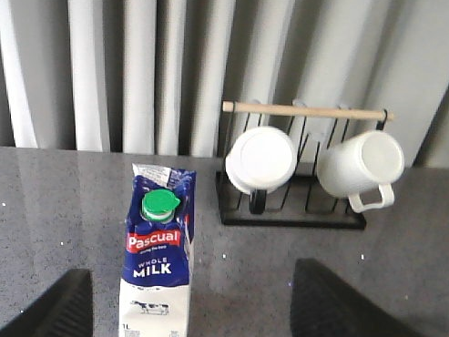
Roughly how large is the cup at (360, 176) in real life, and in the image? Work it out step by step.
Real size ≈ 11.6 cm
Edge pixels: (328, 191), (403, 156)
Size in the image = √((403 - 328)² + (191 - 156)²) = 83 px
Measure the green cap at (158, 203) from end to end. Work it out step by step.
Real size ≈ 3.3 cm
Edge pixels: (149, 220), (168, 189)
Size in the image = √((168 - 149)² + (220 - 189)²) = 36 px
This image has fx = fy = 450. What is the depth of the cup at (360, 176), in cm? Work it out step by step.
Depth = focal length · real size / size in the image = 450 · 11.6 / 83 = 62.9 cm
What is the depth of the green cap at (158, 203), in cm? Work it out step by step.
Depth = focal length · real size / size in the image = 450 · 3.3 / 36 = 41.2 cm
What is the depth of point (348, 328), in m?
0.082
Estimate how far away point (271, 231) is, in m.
0.685
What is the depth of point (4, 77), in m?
0.775
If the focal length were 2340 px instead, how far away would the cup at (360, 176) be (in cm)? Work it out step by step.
Depth = focal length · real size / size in the image = 2340 · 11.6 / 83 = 327.0 cm
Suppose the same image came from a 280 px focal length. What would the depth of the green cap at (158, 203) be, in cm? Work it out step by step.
Depth = focal length · real size / size in the image = 280 · 3.3 / 36 = 25.7 cm
